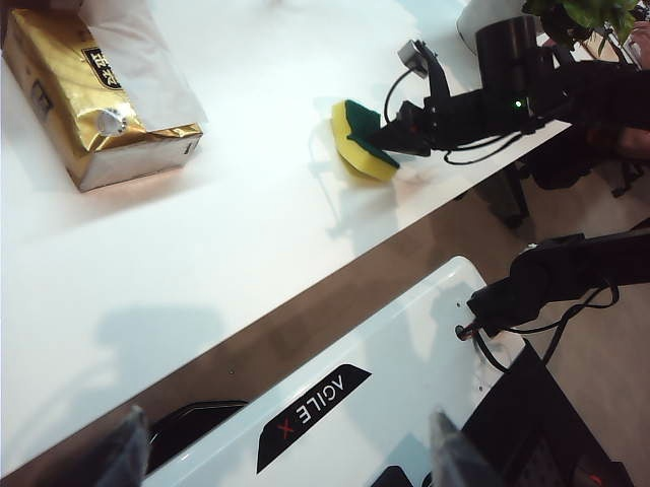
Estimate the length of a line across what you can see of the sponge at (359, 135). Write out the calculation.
Physical size: about 10.3 cm
Opposite edges: (346, 101), (377, 179)
Size in pixels = sqrt((377 - 346)^2 + (179 - 101)^2) = 84 px
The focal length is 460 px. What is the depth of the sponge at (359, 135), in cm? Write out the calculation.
Distance from the camera = focal length * physical size / size in pixels = 460 * 10.3 / 84 = 56.4 cm
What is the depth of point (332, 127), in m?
0.581
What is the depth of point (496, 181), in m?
2.133
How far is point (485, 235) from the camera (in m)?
1.922
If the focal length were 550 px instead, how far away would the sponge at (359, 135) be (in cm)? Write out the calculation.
Distance from the camera = focal length * physical size / size in pixels = 550 * 10.3 / 84 = 67.4 cm
